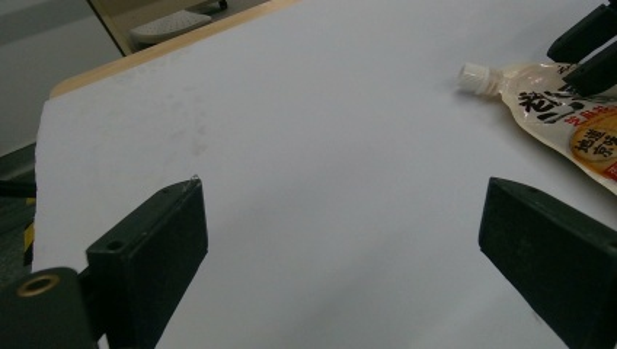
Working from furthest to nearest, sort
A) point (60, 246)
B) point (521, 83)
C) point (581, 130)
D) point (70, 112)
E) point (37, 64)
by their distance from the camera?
1. point (37, 64)
2. point (70, 112)
3. point (521, 83)
4. point (60, 246)
5. point (581, 130)

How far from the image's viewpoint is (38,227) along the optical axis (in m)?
0.216

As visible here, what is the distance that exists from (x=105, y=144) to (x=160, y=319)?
0.809 feet

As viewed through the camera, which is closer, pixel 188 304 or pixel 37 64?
pixel 188 304

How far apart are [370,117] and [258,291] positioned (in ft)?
0.482

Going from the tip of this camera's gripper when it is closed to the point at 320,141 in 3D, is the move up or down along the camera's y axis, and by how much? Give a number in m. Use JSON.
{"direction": "up", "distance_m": 0.031}

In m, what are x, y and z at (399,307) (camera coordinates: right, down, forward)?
(0.043, 0.063, 0.149)

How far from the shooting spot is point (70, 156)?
262 millimetres

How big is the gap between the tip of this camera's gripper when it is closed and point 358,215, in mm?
76

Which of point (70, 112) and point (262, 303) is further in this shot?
point (70, 112)

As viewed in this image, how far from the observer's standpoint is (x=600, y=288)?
6.1 cm

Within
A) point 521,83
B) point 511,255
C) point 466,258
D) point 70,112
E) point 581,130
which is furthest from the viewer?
point 70,112

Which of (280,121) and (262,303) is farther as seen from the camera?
(280,121)

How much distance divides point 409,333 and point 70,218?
0.745 ft

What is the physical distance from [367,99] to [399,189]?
9.2 cm

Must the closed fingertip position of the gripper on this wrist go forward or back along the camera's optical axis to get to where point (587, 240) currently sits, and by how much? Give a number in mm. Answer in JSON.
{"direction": "back", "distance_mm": 51}

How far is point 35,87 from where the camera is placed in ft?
3.685

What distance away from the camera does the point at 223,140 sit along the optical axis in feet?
0.808

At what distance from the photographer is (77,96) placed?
32.5 centimetres

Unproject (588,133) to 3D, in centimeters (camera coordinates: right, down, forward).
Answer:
(16.0, -2.4, 17.9)

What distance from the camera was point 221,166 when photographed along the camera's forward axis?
0.749 ft

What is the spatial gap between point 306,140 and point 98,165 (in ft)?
0.550

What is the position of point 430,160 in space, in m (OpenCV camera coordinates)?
(0.078, -0.009, 0.203)

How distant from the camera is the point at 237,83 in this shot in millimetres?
296

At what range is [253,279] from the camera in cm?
16.9

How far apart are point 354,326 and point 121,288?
0.114 m

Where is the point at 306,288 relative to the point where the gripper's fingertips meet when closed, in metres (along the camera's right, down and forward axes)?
(-0.011, 0.051, 0.048)
